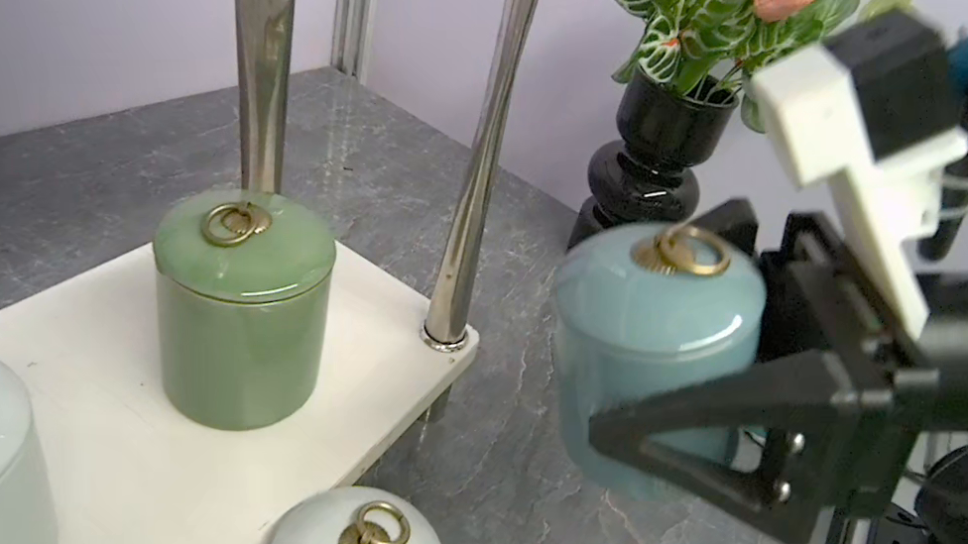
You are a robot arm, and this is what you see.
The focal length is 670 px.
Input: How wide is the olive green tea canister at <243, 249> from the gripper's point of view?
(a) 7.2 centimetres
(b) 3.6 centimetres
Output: (a)
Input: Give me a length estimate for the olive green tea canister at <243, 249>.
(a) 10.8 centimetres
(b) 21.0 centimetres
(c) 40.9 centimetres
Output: (a)
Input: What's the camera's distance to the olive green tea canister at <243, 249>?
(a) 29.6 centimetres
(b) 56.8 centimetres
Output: (a)
